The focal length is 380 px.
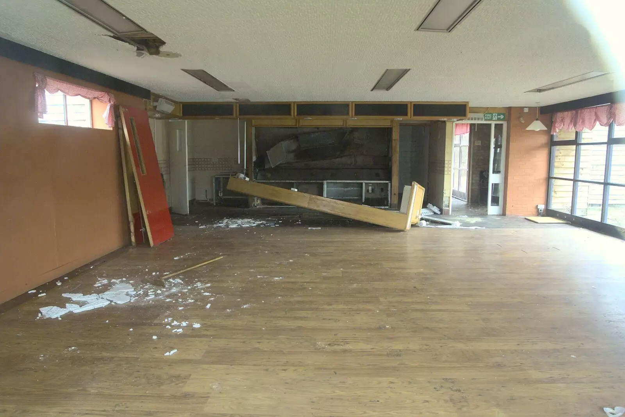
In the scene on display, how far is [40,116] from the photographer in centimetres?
383

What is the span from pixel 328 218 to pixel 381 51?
4329 mm

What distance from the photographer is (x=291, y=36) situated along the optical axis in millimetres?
3242

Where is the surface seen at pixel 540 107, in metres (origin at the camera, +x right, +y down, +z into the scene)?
(4.53, -2.02, 7.53)

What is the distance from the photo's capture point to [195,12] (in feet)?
8.94

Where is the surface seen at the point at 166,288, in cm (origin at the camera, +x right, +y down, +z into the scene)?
(-141, 77, 364)

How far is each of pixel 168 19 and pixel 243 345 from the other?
2467 millimetres

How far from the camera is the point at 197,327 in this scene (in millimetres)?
2836

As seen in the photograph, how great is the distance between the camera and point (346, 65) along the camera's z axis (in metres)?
4.25

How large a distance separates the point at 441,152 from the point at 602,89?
315cm

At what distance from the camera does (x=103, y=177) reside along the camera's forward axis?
4816 millimetres

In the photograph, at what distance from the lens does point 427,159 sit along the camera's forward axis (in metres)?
9.41

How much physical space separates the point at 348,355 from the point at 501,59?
3.38 m

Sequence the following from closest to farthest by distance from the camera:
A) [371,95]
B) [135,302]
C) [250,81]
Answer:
[135,302]
[250,81]
[371,95]

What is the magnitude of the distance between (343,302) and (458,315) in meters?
0.95

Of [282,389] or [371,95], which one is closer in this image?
[282,389]

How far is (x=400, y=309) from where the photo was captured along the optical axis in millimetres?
3168

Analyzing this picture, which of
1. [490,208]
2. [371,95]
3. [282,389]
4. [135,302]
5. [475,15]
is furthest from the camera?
[490,208]

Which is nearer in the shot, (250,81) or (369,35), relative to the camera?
(369,35)

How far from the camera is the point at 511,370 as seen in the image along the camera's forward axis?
228cm

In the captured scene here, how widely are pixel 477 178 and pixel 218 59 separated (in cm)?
785

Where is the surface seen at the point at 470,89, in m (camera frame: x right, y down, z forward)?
(2.38, -1.79, 5.68)
